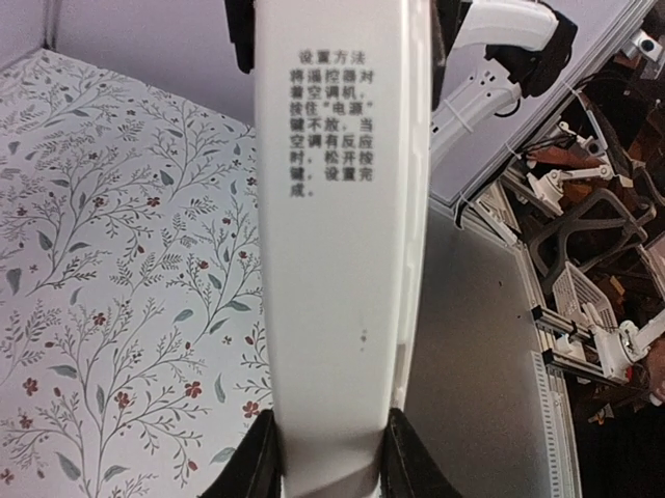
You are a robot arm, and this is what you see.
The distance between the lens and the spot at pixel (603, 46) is 0.455 metres.
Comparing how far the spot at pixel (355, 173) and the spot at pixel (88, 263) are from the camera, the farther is the spot at pixel (88, 263).
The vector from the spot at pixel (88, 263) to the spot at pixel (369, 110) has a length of 0.396 metres.
